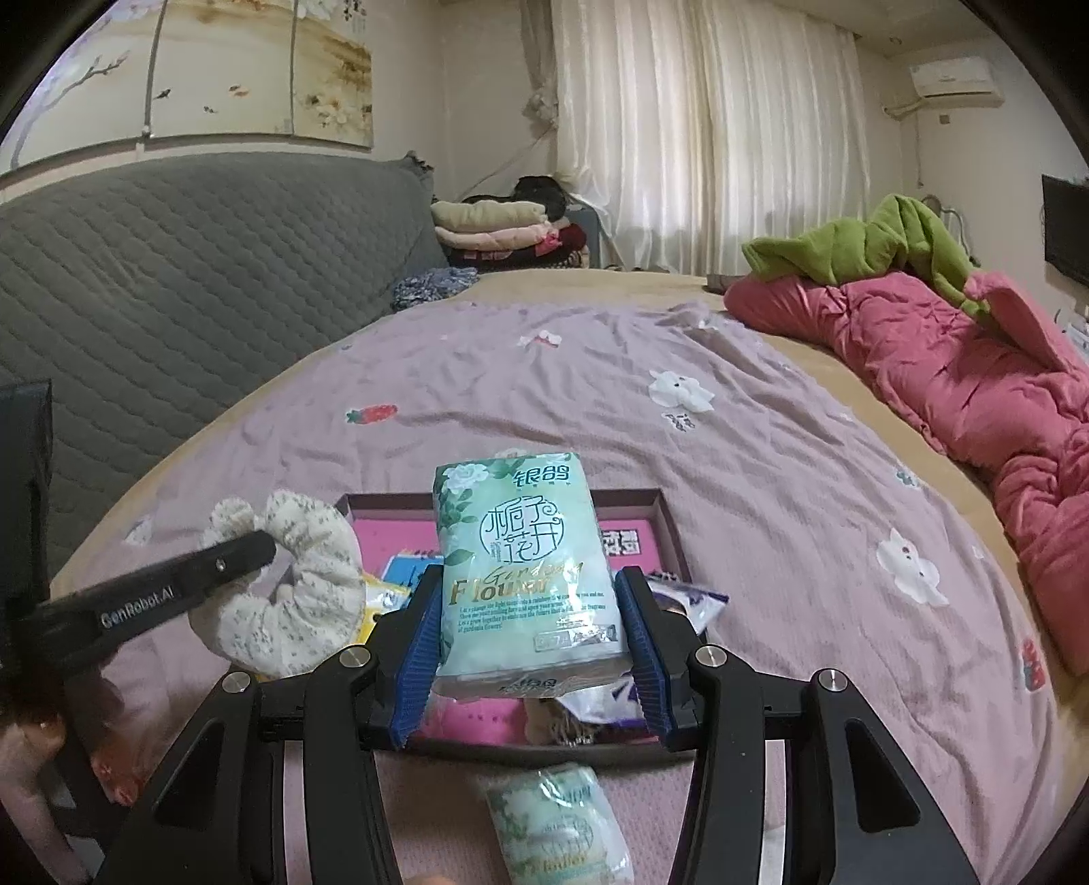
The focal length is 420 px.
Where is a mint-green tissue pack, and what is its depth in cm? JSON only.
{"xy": [525, 566], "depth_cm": 10.7}
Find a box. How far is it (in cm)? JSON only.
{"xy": [671, 528], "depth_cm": 31.2}
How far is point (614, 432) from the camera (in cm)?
47.5
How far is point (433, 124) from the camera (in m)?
1.867
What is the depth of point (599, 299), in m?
1.092
